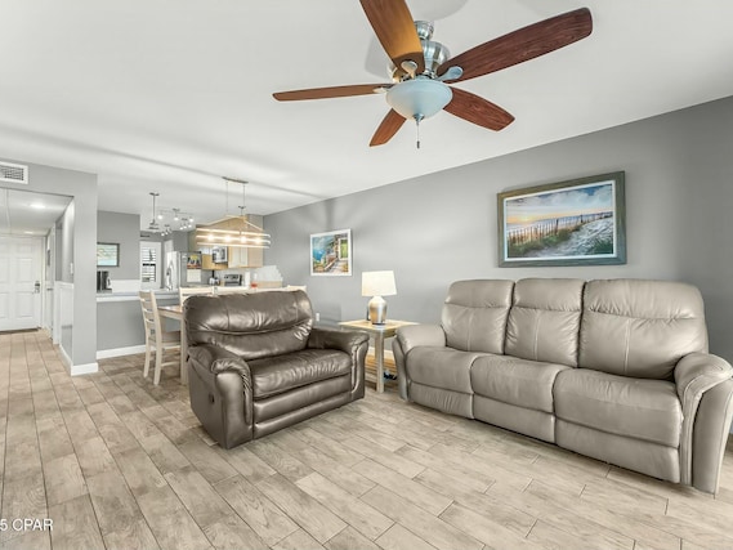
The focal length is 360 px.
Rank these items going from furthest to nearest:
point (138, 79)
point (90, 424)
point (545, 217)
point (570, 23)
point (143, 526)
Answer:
1. point (545, 217)
2. point (90, 424)
3. point (138, 79)
4. point (143, 526)
5. point (570, 23)

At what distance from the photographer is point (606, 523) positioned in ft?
5.30

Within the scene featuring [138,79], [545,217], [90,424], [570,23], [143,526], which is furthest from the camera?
[545,217]

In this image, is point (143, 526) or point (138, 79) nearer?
point (143, 526)

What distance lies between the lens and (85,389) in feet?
11.8

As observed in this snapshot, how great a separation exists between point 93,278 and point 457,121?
4.42 meters

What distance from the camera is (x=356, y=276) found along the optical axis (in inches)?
211

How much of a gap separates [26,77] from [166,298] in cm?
334

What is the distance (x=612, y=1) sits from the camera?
5.34ft

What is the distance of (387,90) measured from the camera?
1704mm

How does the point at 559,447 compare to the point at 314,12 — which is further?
the point at 559,447

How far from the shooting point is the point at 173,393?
11.3 ft

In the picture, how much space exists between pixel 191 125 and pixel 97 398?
103 inches

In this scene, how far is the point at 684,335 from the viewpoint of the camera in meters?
2.24

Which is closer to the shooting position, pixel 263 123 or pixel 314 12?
pixel 314 12

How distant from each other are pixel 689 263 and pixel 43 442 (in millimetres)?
4834

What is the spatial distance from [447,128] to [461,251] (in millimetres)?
1484

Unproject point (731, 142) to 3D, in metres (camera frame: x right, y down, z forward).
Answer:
(2.62, -0.95, 2.51)

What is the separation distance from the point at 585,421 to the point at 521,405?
387mm

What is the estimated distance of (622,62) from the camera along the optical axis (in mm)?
2093

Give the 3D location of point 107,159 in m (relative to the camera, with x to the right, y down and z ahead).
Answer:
(-2.68, -1.20, 3.74)

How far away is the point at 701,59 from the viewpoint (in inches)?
81.7

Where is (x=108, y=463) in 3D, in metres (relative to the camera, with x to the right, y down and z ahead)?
(-1.56, 1.14, 2.19)
